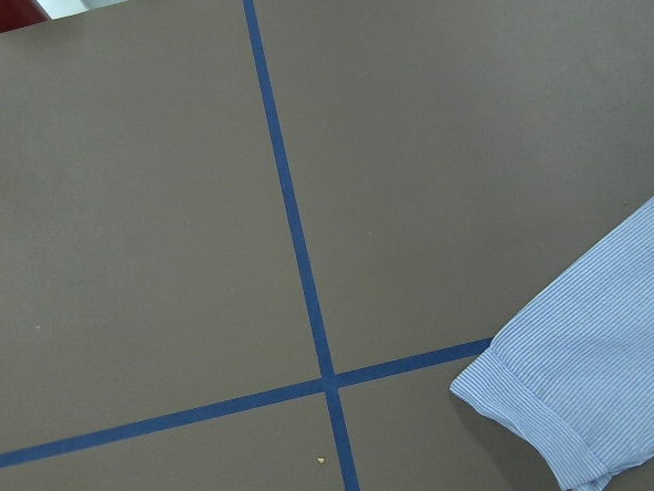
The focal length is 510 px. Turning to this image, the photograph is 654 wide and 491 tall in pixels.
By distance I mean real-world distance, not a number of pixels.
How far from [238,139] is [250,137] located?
1.1 cm

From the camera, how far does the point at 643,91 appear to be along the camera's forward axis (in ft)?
1.411

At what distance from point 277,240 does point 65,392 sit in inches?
7.78

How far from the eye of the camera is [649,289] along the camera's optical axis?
37.9cm

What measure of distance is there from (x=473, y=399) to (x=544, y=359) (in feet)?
0.194

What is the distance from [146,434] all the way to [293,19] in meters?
0.378

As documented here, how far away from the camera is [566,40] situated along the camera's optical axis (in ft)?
1.479

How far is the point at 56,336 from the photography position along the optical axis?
0.405 m

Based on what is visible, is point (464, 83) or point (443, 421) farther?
point (464, 83)

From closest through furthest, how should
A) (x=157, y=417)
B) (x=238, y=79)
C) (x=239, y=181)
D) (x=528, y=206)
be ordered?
(x=157, y=417), (x=528, y=206), (x=239, y=181), (x=238, y=79)

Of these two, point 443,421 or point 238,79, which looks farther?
point 238,79

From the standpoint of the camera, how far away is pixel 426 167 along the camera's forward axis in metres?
0.424

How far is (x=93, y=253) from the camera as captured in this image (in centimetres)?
42.4

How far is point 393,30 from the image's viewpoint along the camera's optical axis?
0.468m

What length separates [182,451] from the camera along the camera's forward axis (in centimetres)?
37.2

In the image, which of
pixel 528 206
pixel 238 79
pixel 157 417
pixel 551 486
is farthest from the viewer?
pixel 238 79

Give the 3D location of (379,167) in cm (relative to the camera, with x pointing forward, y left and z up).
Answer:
(42.8, -4.4, 6.5)

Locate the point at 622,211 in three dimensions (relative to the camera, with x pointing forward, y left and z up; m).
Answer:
(0.400, -0.232, 0.026)

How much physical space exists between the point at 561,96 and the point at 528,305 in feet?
0.609

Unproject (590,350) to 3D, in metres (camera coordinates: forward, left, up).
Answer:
(0.370, -0.190, -0.075)

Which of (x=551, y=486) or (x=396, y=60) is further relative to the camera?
(x=396, y=60)

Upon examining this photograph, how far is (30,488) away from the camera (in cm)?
37.2

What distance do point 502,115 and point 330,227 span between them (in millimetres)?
174
